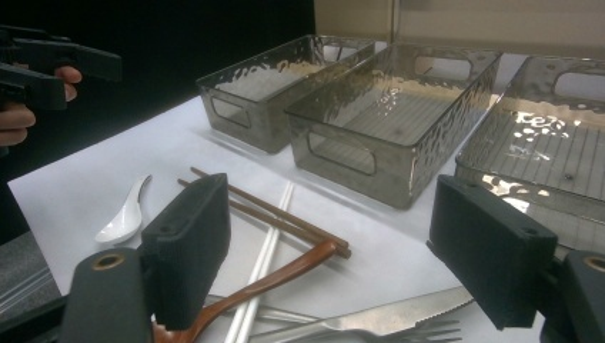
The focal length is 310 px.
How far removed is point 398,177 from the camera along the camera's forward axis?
0.283 meters

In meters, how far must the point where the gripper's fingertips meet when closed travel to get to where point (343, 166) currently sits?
0.218

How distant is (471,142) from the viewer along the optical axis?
0.264 metres

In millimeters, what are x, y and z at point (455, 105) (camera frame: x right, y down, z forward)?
(155, -67, 311)

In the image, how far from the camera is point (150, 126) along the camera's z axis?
530 mm

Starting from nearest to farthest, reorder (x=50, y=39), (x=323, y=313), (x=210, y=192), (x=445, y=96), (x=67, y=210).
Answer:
(x=210, y=192) → (x=323, y=313) → (x=50, y=39) → (x=67, y=210) → (x=445, y=96)

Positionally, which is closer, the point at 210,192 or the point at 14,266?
the point at 210,192

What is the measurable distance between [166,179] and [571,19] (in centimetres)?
79.9

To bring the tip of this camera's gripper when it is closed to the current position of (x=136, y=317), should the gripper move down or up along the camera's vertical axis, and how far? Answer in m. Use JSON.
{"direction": "down", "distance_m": 0.018}

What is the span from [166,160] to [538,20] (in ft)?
2.548

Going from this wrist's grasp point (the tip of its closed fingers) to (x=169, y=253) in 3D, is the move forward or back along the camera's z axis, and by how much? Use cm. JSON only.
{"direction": "back", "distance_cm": 4.3}

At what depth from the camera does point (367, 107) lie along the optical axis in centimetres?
47.6

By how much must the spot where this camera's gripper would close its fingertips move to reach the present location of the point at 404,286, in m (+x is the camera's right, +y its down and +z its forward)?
(0.072, 0.084, 0.131)

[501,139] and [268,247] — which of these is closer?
[268,247]

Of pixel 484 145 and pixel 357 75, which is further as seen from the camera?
pixel 357 75

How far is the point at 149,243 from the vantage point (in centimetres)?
7.0

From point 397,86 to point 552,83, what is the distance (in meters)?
0.204

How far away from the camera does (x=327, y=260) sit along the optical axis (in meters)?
0.272

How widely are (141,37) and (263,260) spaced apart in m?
0.847

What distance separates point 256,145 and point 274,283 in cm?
23.1

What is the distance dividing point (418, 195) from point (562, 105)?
246mm

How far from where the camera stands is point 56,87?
21.3 centimetres

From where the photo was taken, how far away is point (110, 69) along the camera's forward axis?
0.303 m

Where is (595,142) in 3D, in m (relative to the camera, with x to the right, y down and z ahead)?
(0.333, -0.034, 0.350)

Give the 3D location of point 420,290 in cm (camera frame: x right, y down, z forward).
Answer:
(9.1, 9.2, 23.9)

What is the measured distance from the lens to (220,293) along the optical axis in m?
0.260

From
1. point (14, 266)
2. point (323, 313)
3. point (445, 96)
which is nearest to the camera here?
point (323, 313)
